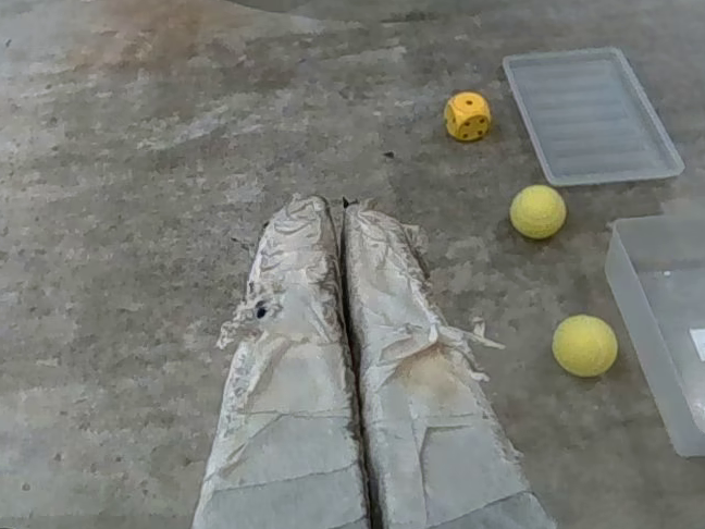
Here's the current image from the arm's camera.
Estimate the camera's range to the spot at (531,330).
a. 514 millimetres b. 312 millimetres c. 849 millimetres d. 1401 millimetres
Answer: c. 849 millimetres
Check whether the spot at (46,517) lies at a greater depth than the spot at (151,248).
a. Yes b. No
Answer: b. No
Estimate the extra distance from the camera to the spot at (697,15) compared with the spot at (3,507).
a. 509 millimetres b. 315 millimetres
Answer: a. 509 millimetres
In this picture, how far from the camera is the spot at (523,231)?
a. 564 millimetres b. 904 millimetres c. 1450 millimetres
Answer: b. 904 millimetres
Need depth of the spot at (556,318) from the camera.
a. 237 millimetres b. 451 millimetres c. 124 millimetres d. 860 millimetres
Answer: d. 860 millimetres
